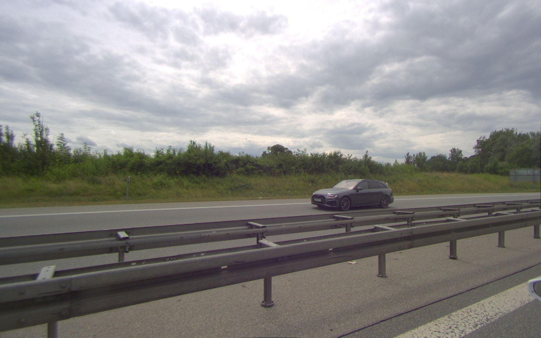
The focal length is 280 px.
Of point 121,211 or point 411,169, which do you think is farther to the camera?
point 411,169

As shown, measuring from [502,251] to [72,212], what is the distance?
1255 centimetres

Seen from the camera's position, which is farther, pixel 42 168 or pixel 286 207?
pixel 42 168

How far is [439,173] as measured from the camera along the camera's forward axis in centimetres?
3998

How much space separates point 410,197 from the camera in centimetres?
1546

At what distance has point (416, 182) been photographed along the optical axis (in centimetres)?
3337

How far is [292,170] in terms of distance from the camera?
2674 centimetres

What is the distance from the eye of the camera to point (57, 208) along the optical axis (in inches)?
425

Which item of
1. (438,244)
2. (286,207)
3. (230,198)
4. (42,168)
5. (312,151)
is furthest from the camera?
(312,151)

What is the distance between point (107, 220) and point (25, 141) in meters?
14.2

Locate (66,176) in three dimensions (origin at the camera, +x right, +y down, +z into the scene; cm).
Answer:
(-1286, 34, 1733)

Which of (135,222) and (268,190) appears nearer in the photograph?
(135,222)

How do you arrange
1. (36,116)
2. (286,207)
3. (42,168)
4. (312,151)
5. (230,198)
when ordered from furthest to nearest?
(312,151) → (36,116) → (42,168) → (230,198) → (286,207)

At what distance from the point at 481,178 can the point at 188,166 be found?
1793 inches

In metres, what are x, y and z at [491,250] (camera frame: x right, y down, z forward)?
(4.44, 1.54, 5.61)

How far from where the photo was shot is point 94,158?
1864 centimetres

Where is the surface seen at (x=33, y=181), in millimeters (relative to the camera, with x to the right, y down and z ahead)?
(-13151, 555, 15272)

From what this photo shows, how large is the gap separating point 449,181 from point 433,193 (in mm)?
17782

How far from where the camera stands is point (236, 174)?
74.0 ft

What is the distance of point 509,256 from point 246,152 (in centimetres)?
2115

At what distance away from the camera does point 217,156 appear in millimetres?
22588

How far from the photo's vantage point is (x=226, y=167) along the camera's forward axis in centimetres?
2344

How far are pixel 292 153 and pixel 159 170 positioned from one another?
13485 millimetres
